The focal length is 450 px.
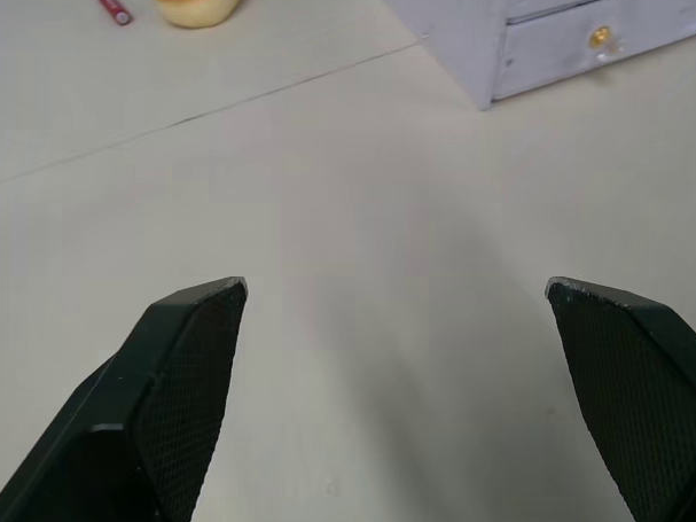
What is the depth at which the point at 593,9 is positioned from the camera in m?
0.268

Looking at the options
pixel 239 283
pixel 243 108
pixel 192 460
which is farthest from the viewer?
pixel 243 108

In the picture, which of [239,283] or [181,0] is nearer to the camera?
[239,283]

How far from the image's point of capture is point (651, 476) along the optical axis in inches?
2.58

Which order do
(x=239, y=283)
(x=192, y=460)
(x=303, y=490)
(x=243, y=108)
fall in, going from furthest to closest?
(x=243, y=108) > (x=303, y=490) > (x=239, y=283) > (x=192, y=460)

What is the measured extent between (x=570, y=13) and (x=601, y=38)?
0.146ft

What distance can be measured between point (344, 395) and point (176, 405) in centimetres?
16.1

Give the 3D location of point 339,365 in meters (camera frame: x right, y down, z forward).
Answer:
(-0.004, 0.052, 0.226)

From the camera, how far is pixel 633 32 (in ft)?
0.981

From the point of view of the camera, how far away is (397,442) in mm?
204

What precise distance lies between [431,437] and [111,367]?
0.169 metres

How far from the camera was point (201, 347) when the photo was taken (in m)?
0.074

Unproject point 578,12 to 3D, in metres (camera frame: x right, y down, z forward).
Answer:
(0.138, -0.149, 0.264)

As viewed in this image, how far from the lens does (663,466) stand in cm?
6.3

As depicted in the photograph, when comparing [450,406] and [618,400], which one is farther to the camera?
[450,406]

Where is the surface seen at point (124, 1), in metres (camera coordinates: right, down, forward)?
(-0.229, -0.265, 0.458)

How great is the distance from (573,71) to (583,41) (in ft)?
0.079

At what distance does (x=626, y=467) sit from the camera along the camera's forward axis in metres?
0.071

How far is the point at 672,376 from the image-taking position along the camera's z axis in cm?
6.2

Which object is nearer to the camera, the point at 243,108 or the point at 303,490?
the point at 303,490

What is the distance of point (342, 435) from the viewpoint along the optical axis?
208 mm

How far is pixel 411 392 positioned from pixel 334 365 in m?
0.040

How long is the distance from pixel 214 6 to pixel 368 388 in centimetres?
35.5
